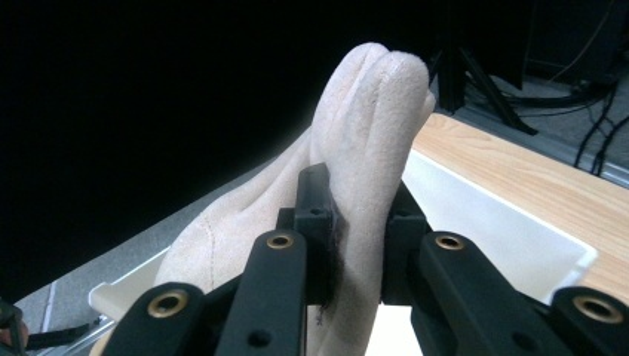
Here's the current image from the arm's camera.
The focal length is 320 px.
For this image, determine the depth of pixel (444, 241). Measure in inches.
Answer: approx. 3 in
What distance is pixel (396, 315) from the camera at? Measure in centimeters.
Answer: approx. 32 cm
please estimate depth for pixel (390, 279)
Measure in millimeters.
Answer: approx. 81 mm
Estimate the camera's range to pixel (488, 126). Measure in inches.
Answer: approx. 53 in
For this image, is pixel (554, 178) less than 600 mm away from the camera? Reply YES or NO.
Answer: YES
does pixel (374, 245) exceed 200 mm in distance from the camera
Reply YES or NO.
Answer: NO
